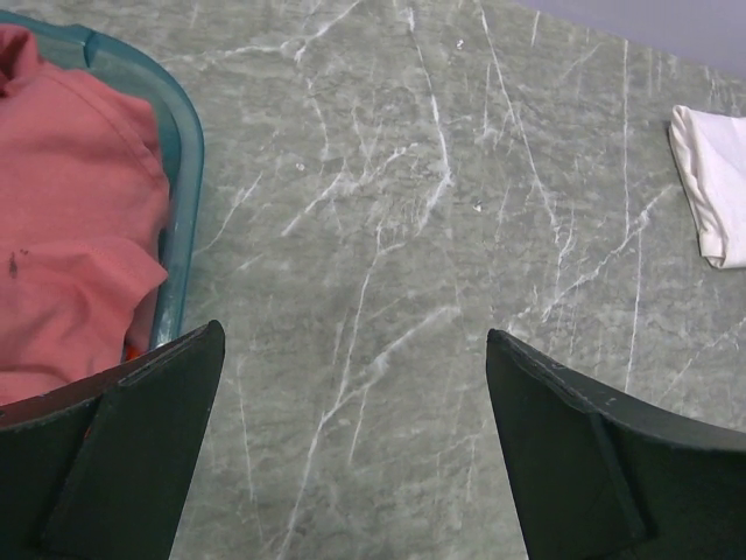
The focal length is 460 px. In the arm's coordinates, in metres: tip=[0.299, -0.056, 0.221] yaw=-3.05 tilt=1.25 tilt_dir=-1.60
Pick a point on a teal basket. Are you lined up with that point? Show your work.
Teal basket: pixel (112, 61)
Going straight down, the gripper lands at: (263, 395)
Error right in the image ≈ -0.124 m
Error up in the image ≈ 0.190 m
Image right, in the arm's axes = (cos(yaw), sin(yaw)) = (cos(-3.05), sin(-3.05)) = (-0.996, -0.091)
Image up, in the arm's axes = (-sin(yaw), cos(yaw)) = (0.091, -0.996)
Move = error right × image right + error up × image up = -0.124 × (-0.996, -0.091) + 0.190 × (0.091, -0.996) = (0.141, -0.178) m
Goal = tip + move = (0.299, -0.056) + (0.141, -0.178) = (0.440, -0.234) m
Distance to move = √(0.141² + (-0.178)²) = 0.227 m
Lined up (within 0.02 m)? 0.227 ≥ 0.02, so no
